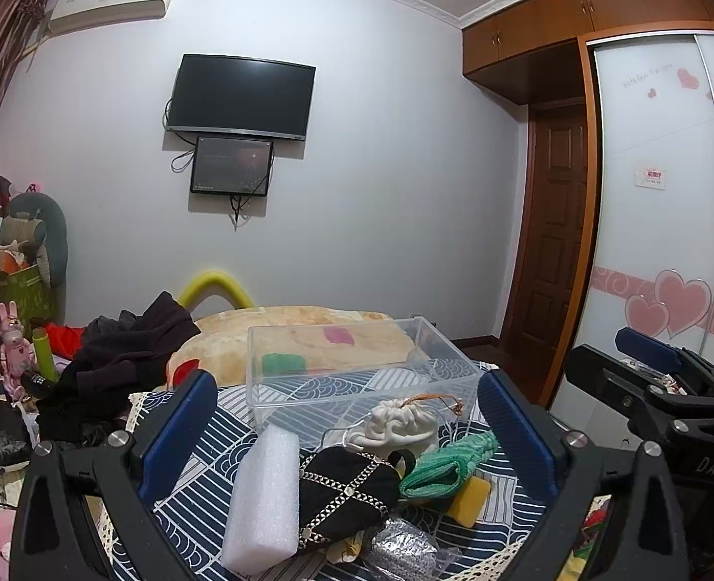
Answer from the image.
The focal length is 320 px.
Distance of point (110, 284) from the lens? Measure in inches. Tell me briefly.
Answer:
Along the camera's viewing axis, point (110, 284) is 50.9in out.
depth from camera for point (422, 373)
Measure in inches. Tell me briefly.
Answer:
The estimated depth of point (422, 373) from the camera is 17.9in.
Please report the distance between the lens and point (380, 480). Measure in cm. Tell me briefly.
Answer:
From where the picture was taken, point (380, 480) is about 21.7cm away.
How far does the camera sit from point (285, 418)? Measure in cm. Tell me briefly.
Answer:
Measured from the camera, point (285, 418) is 27.3cm away.
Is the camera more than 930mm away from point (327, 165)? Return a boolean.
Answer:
True
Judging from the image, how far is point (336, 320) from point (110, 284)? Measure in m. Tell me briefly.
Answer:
Taking depth into account, point (336, 320) and point (110, 284) are 1.273m apart.
